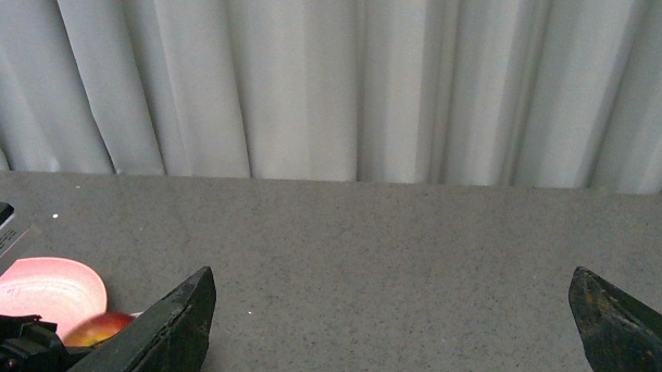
Tell me the horizontal and vertical moves to align the end effector with the apple. I need it in inches. A rough figure will do. Spell it out.
=> nine inches to the left, then nine inches down
Along the viewing direction, how far away is the apple in inches? A rough figure will do. Spell it out.
=> fourteen inches
